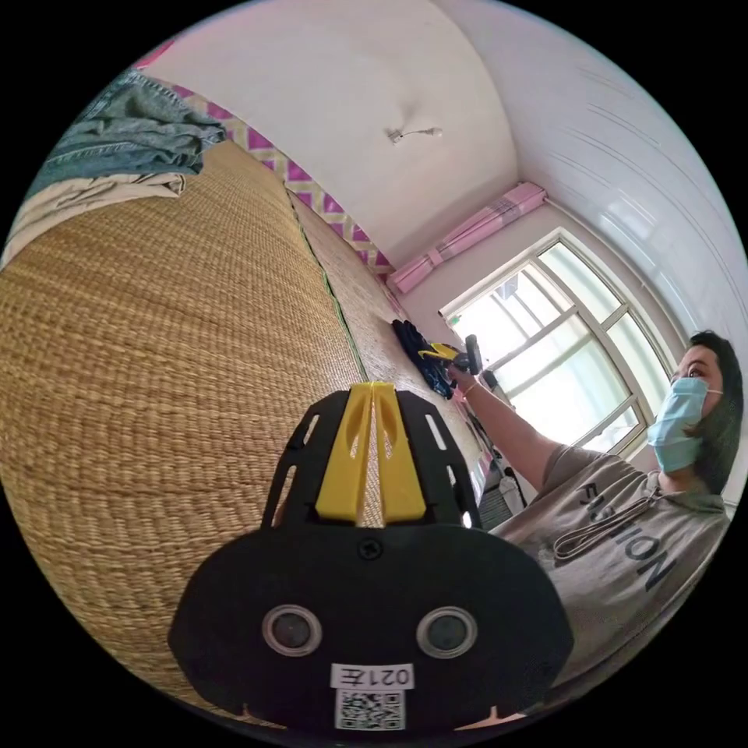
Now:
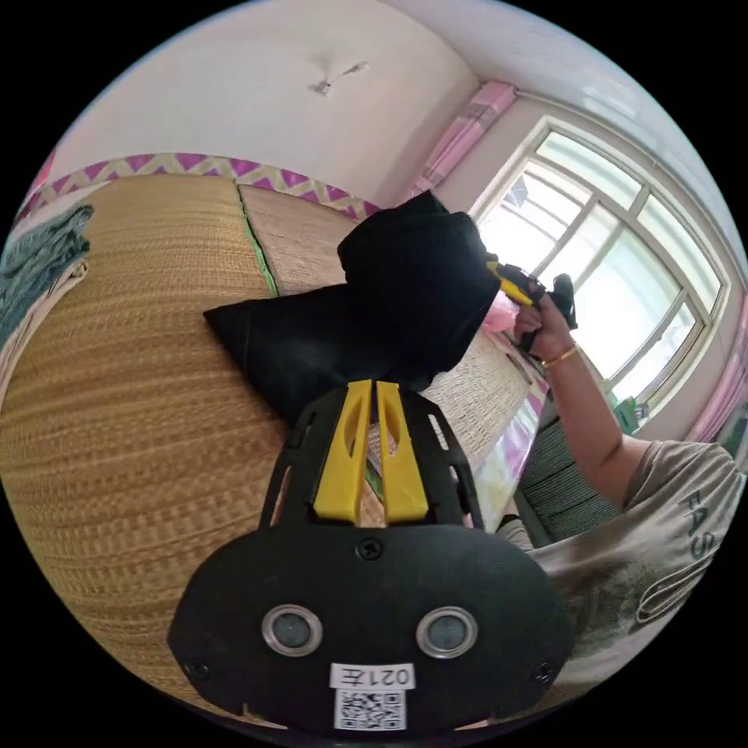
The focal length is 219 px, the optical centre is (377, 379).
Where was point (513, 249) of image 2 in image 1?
[488, 336]
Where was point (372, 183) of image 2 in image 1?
[392, 238]
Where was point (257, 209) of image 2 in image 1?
[303, 221]
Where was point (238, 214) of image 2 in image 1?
[294, 220]
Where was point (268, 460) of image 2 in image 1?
[371, 457]
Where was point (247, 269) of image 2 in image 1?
[321, 289]
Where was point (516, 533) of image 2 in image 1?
hidden
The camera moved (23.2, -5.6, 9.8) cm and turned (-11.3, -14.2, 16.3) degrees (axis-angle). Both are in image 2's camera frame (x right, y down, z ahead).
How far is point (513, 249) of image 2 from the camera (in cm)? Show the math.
In image 1: (488, 336)
Lens distortion: too large to triangulate
Depth: about 192.2 cm
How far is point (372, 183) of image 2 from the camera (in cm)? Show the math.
In image 1: (392, 238)
Lens distortion: too large to triangulate
Depth: about 207.6 cm
